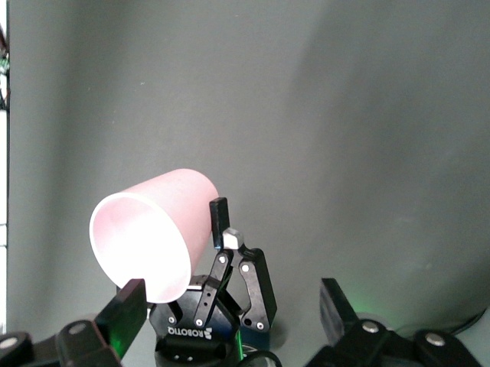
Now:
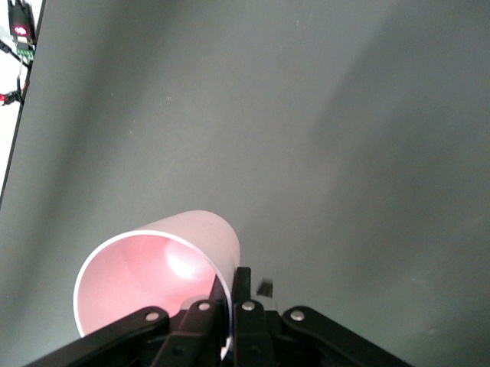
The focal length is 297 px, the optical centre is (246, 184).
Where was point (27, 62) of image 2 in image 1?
[4, 71]
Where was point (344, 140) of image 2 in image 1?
[313, 95]
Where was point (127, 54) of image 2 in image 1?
[95, 47]
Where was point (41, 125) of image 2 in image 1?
[30, 129]
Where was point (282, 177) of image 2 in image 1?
[261, 141]
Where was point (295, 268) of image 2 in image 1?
[289, 227]
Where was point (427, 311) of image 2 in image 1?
[420, 248]
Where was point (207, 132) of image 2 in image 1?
[184, 110]
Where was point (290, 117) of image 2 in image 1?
[258, 81]
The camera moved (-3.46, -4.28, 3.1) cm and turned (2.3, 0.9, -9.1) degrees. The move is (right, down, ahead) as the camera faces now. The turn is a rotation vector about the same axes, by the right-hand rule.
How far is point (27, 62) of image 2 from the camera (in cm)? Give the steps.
Match in image 1: (4, 71)
Lens distortion: small
Corrected for the turn = (4, 71) rotated by (-2.3, -0.9, 9.1) degrees = (20, 46)
Disparity in y = 46 - 62 = -16 px
Pixels from centre = 46 - 184 = -138 px
Depth = (focal length · move down - pixels from centre · move ahead) / disparity = (297 · (-4.28) - (-138) · 3.1) / (-16) = (-1271.16 - (-427.8)) / (-16) = -843.36 / (-16) = 52.7 cm
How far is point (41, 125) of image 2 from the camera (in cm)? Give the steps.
Match in image 1: (30, 129)
Lens distortion: small
Corrected for the turn = (30, 129) rotated by (-2.3, -0.9, 9.1) degrees = (35, 107)
Disparity in y = 107 - 125 = -18 px
Pixels from centre = 107 - 184 = -77 px
Depth = (focal length · move down - pixels from centre · move ahead) / disparity = (297 · (-4.28) - (-77) · 3.1) / (-18) = (-1271.16 - (-238.7)) / (-18) = -1032.46 / (-18) = 57.4 cm
